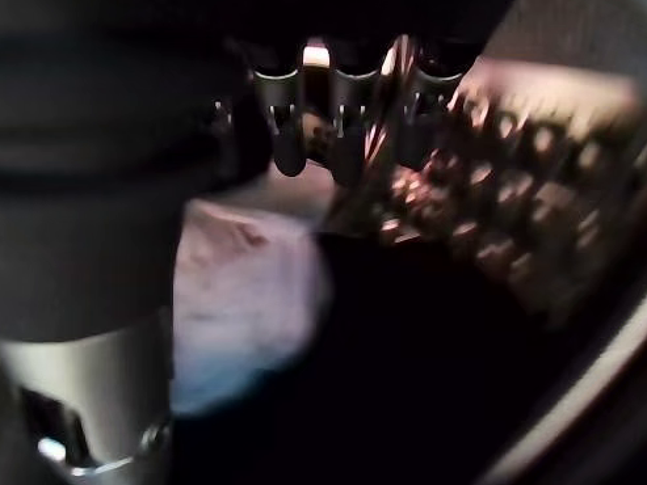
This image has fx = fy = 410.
The depth at pixel (30,362) is 2.4 inches.
The estimated depth of pixel (230,87) from the camera is 2.1 inches.
The distance separating pixel (230,87) and pixel (37,361) is roughly 2.0 inches.
How much farther pixel (629,224) is than pixel (37,361) from the camera: 3.4 inches.
In the comparison between pixel (58,93) and pixel (645,342), the closer to the camera is pixel (58,93).
The distance separating pixel (645,342) and pixel (12,368) is roughly 6.2 inches.
The camera sees pixel (12,368) at a depth of 2.5 inches.
